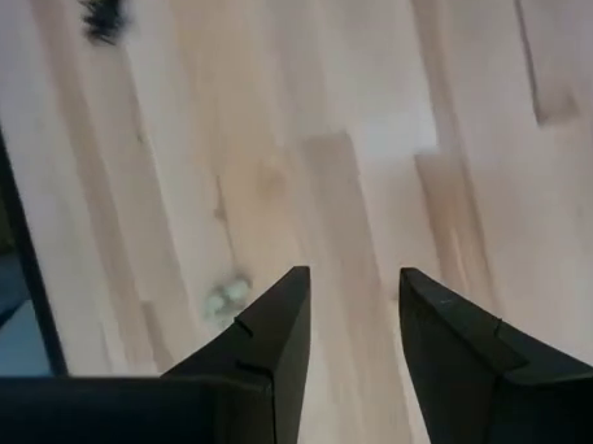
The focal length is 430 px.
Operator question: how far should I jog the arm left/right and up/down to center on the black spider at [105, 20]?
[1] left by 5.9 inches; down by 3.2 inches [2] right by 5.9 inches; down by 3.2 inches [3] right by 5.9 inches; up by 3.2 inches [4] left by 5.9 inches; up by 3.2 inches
4
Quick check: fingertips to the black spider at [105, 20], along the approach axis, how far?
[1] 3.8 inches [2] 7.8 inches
2
